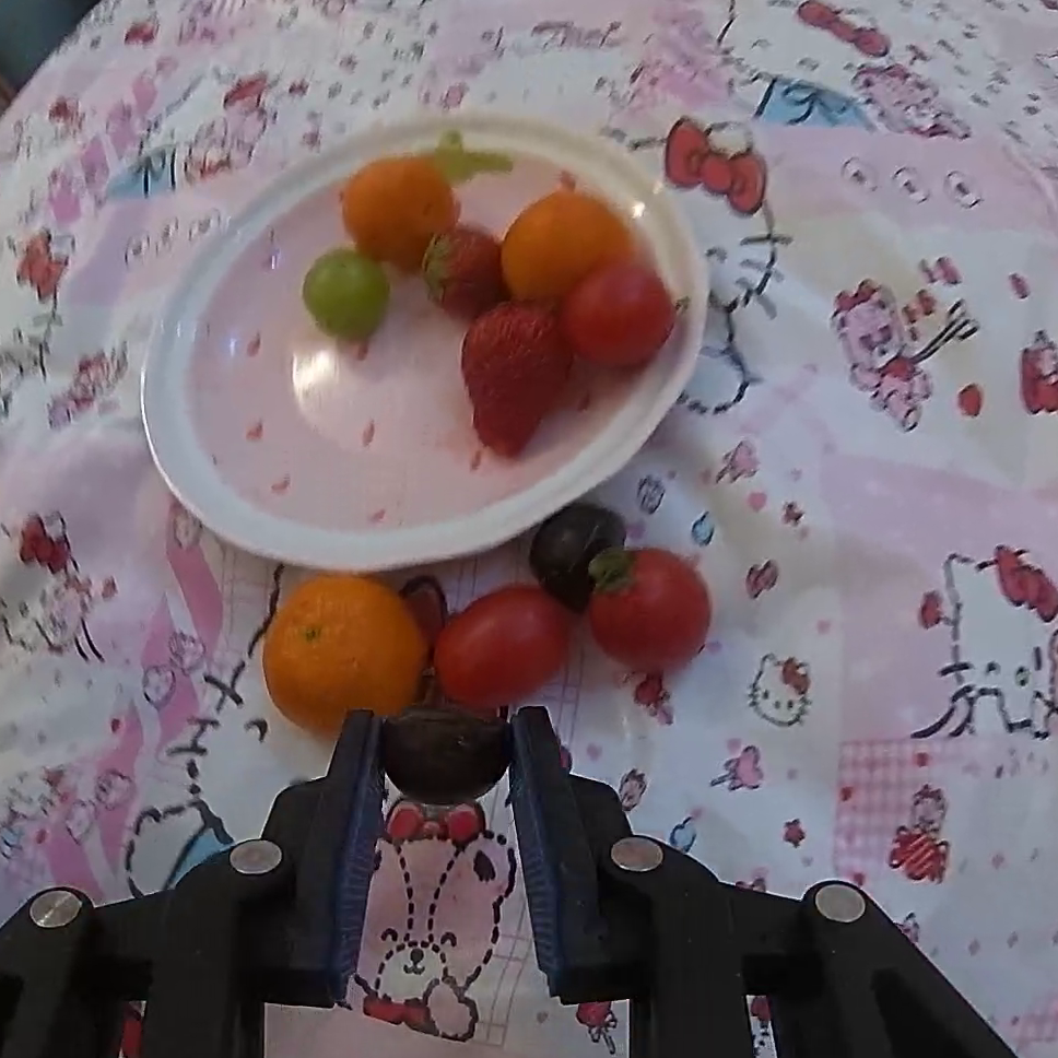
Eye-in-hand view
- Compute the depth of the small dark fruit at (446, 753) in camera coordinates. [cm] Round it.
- About 12 centimeters.
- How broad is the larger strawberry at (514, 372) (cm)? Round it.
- About 3 centimeters.
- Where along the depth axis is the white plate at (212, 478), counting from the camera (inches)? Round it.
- About 8 inches.
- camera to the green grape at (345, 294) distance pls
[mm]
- About 220 millimeters.
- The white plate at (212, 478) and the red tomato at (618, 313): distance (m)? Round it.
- About 0.14 meters.
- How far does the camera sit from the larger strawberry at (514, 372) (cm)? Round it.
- About 19 centimeters.
